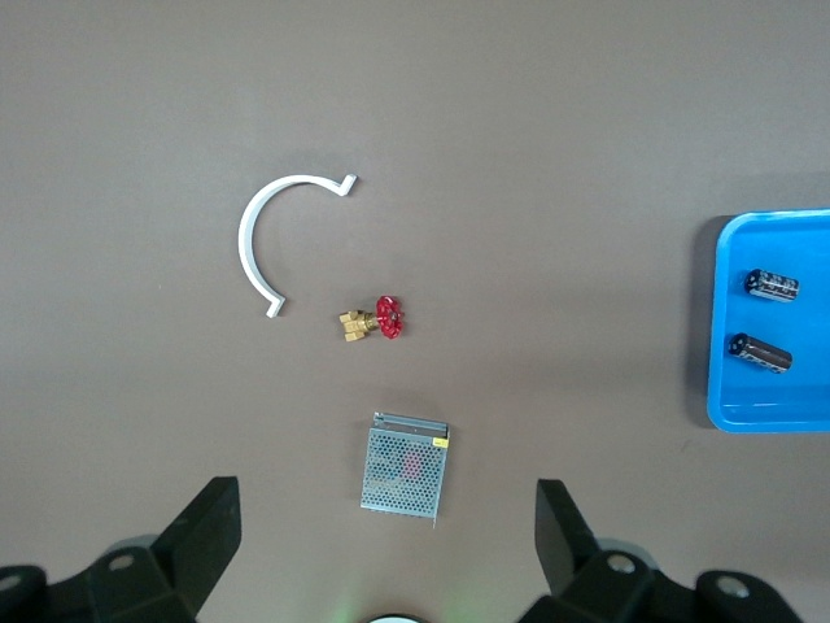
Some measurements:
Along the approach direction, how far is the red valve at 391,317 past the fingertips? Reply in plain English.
The along-axis distance from the fingertips to the red valve at 391,317 works out to 43 centimeters.
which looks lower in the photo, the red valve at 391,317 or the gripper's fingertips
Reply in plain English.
The gripper's fingertips are lower in the photo.
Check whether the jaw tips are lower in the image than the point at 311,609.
No.
